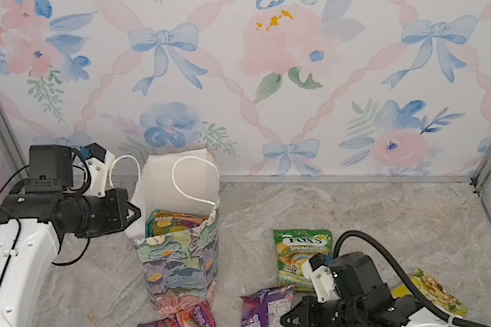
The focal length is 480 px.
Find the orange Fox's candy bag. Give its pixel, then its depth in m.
(159, 224), 0.981 m
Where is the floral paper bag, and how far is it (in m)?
(175, 209), 1.006 m
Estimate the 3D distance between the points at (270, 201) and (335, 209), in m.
0.161
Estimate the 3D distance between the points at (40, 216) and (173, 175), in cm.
29.2
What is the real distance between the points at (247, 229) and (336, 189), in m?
0.267
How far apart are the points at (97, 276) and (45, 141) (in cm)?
38.5
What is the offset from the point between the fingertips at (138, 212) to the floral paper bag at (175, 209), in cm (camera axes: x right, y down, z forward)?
4.8, -1.2, 15.6
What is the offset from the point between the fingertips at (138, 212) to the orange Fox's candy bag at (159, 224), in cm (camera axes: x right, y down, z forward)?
1.8, 1.9, 13.1
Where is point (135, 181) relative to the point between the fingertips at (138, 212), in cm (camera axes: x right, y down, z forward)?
-0.6, -5.6, 0.4
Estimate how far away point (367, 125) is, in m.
1.149
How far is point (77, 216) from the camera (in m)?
0.698
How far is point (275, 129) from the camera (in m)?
1.162
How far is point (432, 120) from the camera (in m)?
1.137
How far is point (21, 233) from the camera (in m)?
0.561
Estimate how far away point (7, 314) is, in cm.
48.0
